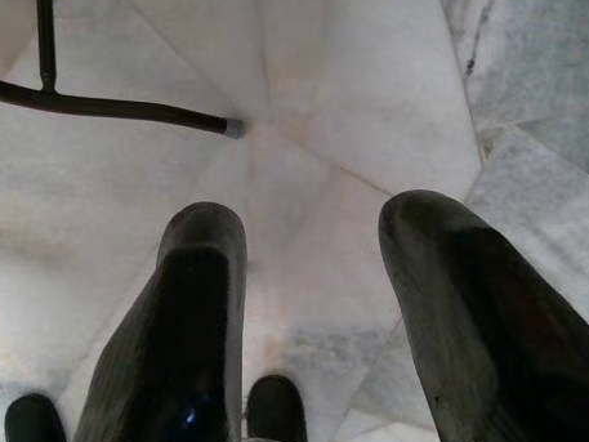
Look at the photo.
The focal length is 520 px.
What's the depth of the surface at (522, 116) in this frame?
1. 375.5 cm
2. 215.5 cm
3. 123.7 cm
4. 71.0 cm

4. 71.0 cm

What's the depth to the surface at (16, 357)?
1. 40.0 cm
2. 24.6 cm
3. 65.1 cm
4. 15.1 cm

3. 65.1 cm

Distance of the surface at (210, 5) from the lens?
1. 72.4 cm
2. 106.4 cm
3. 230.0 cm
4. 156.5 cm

1. 72.4 cm

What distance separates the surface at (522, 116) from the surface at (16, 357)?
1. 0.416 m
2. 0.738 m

2. 0.738 m

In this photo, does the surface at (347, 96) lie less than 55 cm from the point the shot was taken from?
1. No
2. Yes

1. No

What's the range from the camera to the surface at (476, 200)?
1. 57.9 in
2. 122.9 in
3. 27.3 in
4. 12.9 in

3. 27.3 in

